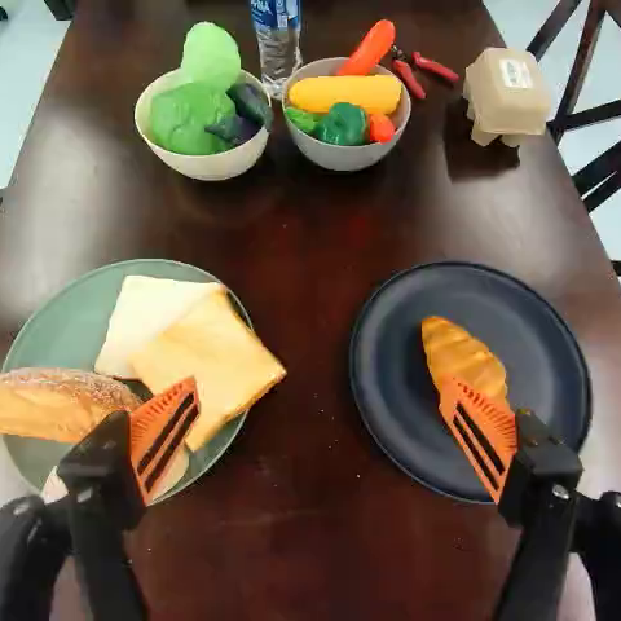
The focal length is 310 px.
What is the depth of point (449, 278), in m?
0.371
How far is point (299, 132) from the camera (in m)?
0.374
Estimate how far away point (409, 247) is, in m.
0.397
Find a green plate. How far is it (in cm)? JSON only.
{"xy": [65, 335], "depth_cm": 33.6}
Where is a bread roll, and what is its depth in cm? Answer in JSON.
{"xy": [51, 404], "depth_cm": 26.1}
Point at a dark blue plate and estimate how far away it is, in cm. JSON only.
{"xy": [484, 300], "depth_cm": 37.0}
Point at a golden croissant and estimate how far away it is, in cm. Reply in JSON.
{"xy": [456, 355], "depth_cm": 30.7}
